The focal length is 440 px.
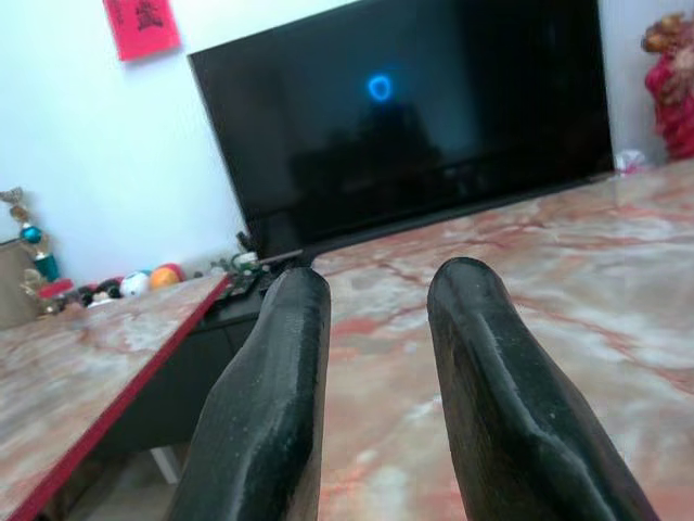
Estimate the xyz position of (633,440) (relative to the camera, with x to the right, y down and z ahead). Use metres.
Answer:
(0.165, 0.105, 0.257)

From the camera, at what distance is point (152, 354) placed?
0.609 meters

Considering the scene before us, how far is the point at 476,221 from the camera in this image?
2.544 feet

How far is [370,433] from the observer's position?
326mm

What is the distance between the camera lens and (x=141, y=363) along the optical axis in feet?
1.934

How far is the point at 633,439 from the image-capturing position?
0.844 ft

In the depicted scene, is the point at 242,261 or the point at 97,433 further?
the point at 242,261

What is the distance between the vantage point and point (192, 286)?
0.909 metres

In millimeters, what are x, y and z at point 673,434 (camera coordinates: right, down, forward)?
(186, 101, 253)

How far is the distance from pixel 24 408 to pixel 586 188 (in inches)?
36.50

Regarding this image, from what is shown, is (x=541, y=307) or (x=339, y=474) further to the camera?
(x=541, y=307)

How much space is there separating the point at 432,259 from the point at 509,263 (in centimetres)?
12.5

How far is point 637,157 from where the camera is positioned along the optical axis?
3.763 feet

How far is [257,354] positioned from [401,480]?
0.246 metres

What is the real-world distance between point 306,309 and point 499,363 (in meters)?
0.035

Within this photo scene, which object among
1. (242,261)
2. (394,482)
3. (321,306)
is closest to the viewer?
(321,306)

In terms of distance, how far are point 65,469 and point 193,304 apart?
15.10 inches

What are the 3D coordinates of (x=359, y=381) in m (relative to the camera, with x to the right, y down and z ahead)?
(0.007, 0.109, 0.397)

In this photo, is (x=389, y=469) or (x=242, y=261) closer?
(x=389, y=469)

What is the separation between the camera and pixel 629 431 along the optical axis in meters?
0.263

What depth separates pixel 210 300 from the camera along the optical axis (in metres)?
0.819

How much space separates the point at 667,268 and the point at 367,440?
346 mm

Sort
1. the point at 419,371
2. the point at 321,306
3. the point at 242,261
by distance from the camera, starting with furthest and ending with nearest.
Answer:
the point at 242,261 → the point at 419,371 → the point at 321,306
